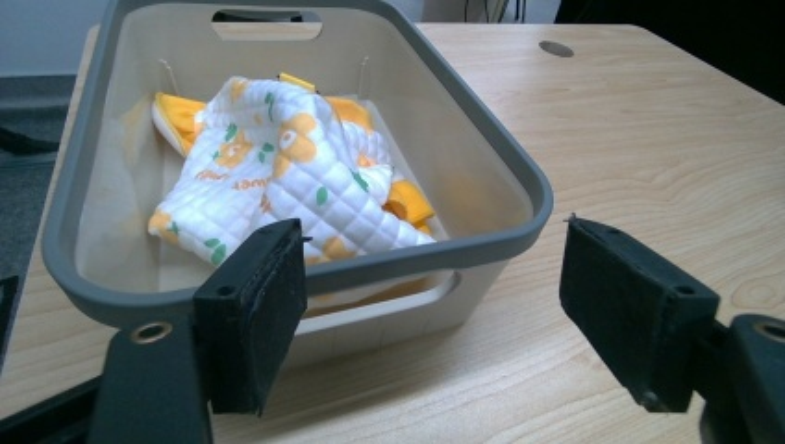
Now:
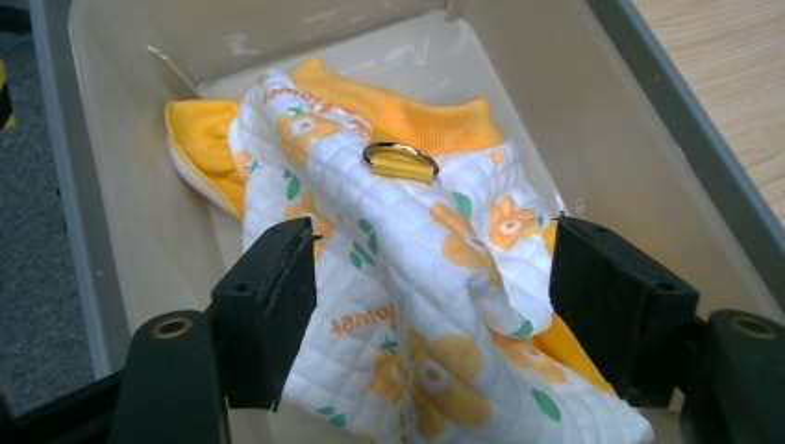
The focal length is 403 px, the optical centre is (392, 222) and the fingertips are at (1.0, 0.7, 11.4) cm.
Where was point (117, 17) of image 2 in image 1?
[150, 33]
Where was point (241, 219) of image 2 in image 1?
[187, 153]
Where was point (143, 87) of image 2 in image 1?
[149, 81]
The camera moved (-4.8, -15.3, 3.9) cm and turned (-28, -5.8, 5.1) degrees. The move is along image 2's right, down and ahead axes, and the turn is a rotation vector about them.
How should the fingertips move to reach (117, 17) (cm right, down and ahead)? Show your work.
Match in image 1: (150, 33)
Lens distortion: small
Without the rotation = (150, 33) rotated by (28, 5.8, -5.1) degrees = (78, -245)
Disparity in y = -245 − 17 = -262 px
Pixels from centre = -245 − 222 = -467 px
Depth = (focal length × move down − pixels from centre × move ahead) ÷ disparity = (403 × (-15.3) − (-467) × 3.9) ÷ (-262) = (-6165.9 − (-1821.3)) ÷ (-262) = -4344.6 ÷ (-262) = 16.6 cm
Right of the camera ≈ -11.5 cm
Down from the camera ≈ -8.5 cm
Offset = (right, down, depth) − fingertips = (-11.5, -8.5, 16.6) − (1.0, 0.7, 11.4) = (-12.5, -9.2, 5.2) cm
Between the fingers? no
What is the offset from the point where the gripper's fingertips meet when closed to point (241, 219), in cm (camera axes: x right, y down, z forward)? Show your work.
Match in image 1: (187, 153)
Lens distortion: small
Without the rotation = (187, 153) rotated by (28, 5.8, -5.1) degrees = (182, -56)
Disparity in y = -56 − 219 = -275 px
Pixels from centre = -56 − 222 = -278 px
Depth = (focal length × move down − pixels from centre × move ahead) ÷ disparity = (403 × (-15.3) − (-278) × 3.9) ÷ (-275) = (-6165.9 − (-1084.2)) ÷ (-275) = -5081.7 ÷ (-275) = 18.5 cm
Right of the camera = (x − centre x) × depth ÷ focal length = (241 − 392) × 18.5 ÷ 403 = -6.9 cm
Down from the camera = (y − centre y) × depth ÷ focal length = (219 − 222) × 18.5 ÷ 403 = -0.1 cm
Offset = (right, down, depth) − fingertips = (-6.9, -0.1, 18.5) − (1.0, 0.7, 11.4) = (-7.9, -0.8, 7.1) cm
Between the fingers? no
